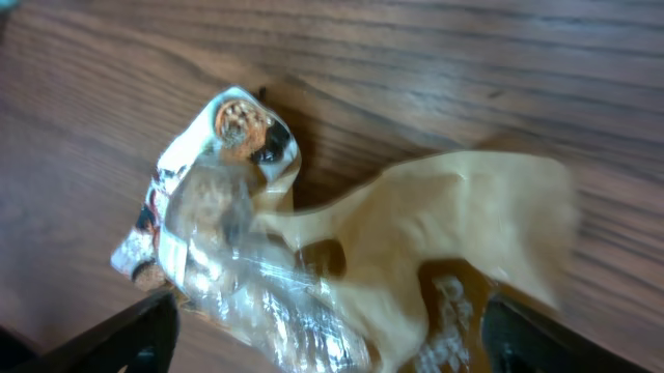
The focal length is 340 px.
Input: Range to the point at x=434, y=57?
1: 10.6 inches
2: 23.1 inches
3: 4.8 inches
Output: 3
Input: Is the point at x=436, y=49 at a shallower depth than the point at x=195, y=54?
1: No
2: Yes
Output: 2
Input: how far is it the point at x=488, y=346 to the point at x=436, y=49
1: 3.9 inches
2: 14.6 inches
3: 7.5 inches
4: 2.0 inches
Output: 1
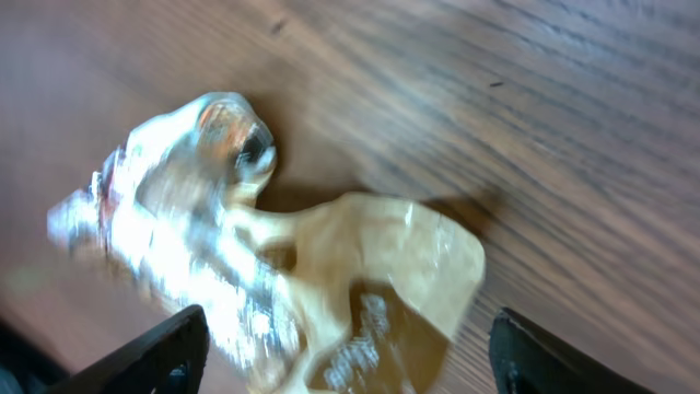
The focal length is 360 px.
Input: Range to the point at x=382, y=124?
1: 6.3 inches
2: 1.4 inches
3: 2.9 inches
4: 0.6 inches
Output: 1
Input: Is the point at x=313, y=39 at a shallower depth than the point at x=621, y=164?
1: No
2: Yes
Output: 1
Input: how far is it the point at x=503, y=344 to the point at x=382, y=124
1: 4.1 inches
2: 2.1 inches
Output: 1
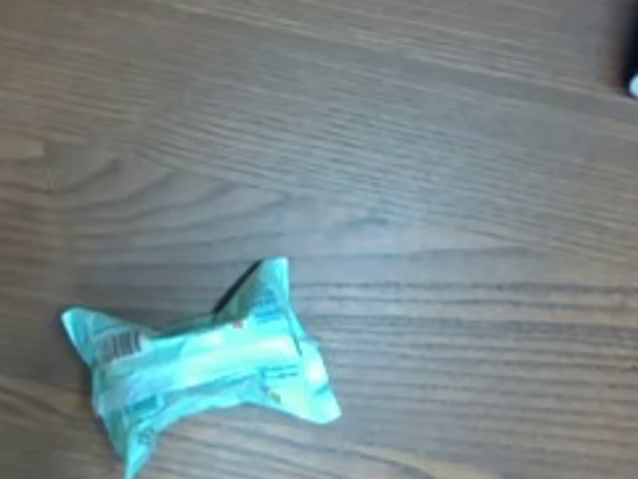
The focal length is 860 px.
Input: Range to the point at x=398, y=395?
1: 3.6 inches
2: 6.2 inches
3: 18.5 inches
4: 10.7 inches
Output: 3
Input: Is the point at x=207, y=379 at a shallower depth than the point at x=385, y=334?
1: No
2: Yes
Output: 2
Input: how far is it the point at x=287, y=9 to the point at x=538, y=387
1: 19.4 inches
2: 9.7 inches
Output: 2
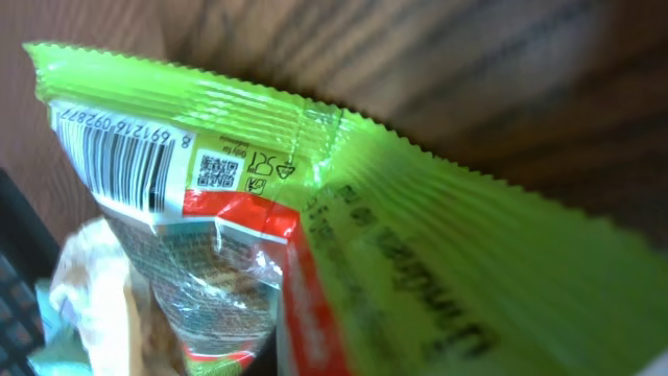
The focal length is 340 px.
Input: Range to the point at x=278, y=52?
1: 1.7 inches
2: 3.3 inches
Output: 2
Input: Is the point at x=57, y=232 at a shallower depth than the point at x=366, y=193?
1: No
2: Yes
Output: 1
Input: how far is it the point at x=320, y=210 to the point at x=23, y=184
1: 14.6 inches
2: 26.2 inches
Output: 1
